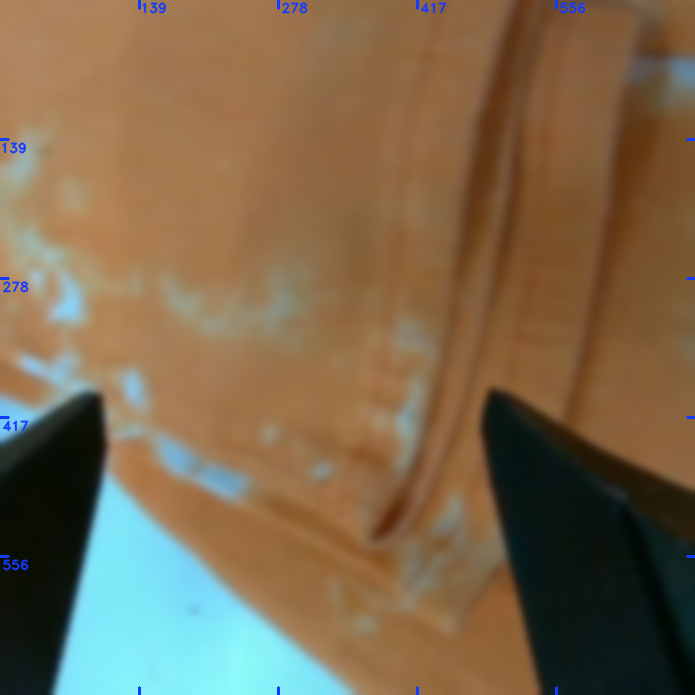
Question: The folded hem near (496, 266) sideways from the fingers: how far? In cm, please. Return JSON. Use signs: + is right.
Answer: {"right_cm": 4.6}

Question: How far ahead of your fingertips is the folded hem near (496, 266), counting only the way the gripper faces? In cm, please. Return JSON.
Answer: {"value_cm": 3.6}

